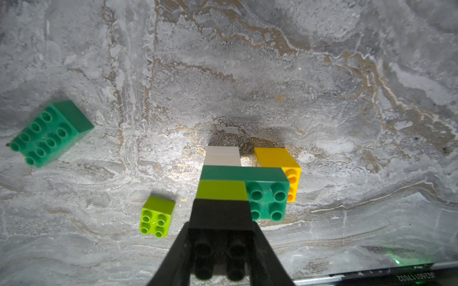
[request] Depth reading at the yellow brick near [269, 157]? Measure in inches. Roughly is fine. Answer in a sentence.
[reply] In camera coordinates, the yellow brick near [269, 157] has a depth of 6 inches.
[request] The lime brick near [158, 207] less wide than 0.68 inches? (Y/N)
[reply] N
